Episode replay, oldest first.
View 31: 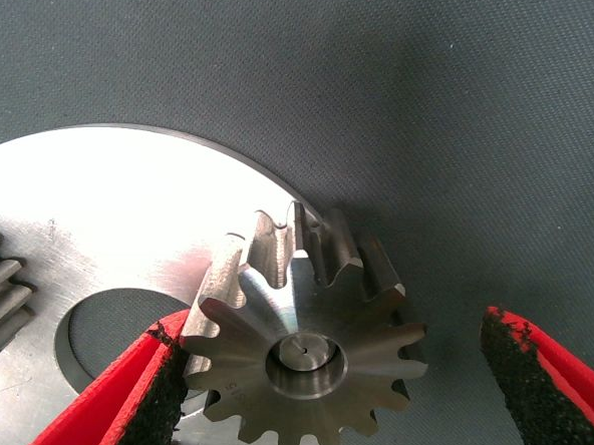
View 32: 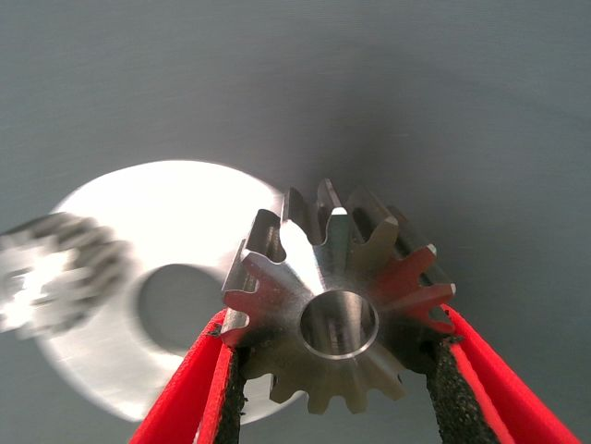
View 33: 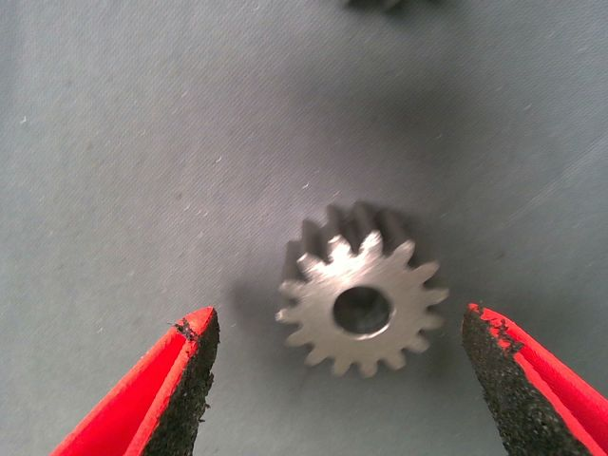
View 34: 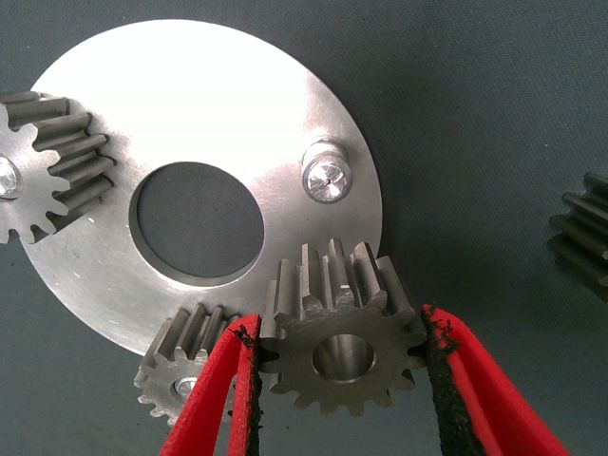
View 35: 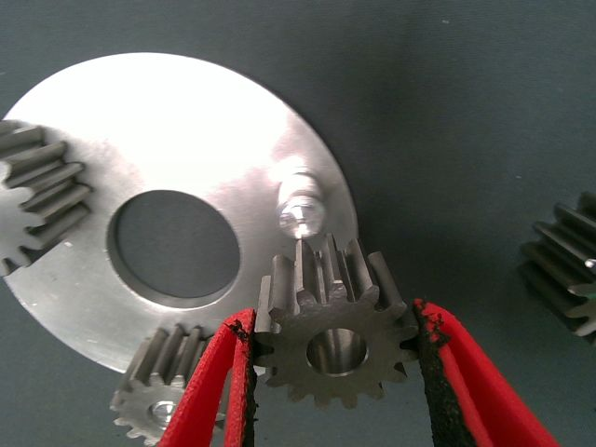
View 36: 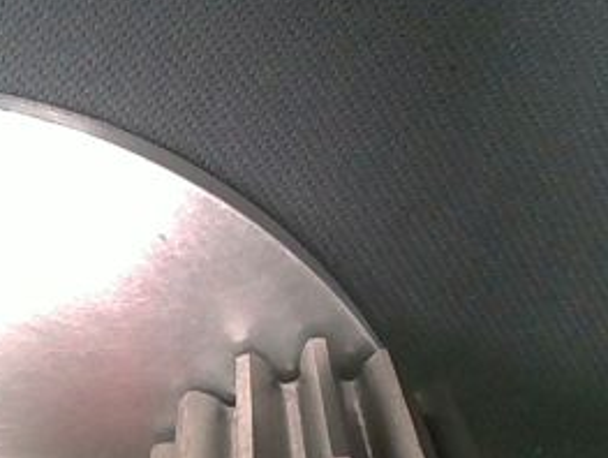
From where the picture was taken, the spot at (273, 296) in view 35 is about eighty-three millimetres away.
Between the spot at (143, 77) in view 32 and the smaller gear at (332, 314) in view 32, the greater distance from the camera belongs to the spot at (143, 77) in view 32.
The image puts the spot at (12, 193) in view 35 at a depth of ninety-five millimetres.
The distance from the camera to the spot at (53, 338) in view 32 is one hundred sixty-one millimetres.
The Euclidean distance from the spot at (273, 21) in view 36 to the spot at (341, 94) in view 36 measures eleven millimetres.
